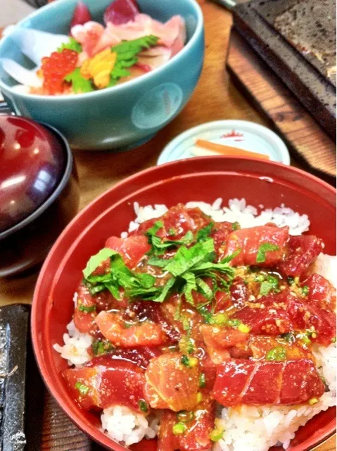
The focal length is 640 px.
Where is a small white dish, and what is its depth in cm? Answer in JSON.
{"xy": [229, 138], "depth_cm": 45.5}
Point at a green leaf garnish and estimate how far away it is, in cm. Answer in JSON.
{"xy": [175, 266], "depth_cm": 33.7}
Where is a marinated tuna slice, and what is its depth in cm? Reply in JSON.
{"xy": [267, 382], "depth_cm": 30.1}
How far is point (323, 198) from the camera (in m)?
0.36
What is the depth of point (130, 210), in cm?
38.6
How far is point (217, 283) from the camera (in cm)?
33.9
